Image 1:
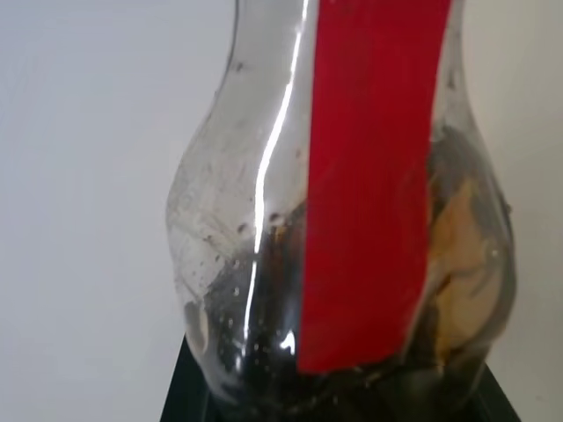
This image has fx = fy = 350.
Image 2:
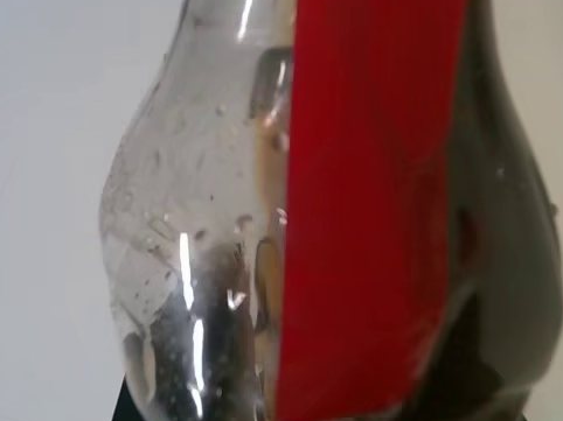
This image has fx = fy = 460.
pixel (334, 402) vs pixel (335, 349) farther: pixel (335, 349)
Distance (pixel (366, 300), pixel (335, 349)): 3.4cm
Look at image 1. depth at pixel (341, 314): 10.7cm
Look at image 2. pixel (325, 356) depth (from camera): 9.8cm
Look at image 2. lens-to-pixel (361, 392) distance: 8.1cm
